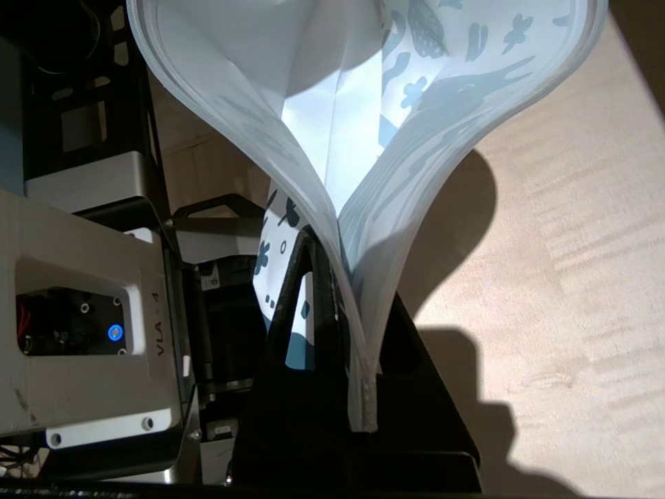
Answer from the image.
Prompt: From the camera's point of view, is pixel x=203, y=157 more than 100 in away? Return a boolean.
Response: False

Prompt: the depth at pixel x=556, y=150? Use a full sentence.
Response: Pixel x=556, y=150 is at a depth of 27.5 cm.

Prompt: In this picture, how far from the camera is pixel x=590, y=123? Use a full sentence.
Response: The camera is separated from pixel x=590, y=123 by 27.5 cm.

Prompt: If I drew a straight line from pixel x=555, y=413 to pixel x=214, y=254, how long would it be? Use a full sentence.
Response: Going straight from pixel x=555, y=413 to pixel x=214, y=254 covers 74.3 cm.

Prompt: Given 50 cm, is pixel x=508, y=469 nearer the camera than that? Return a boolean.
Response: True

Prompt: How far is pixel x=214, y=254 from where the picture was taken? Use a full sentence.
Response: Pixel x=214, y=254 appears at a camera distance of 89.1 cm.

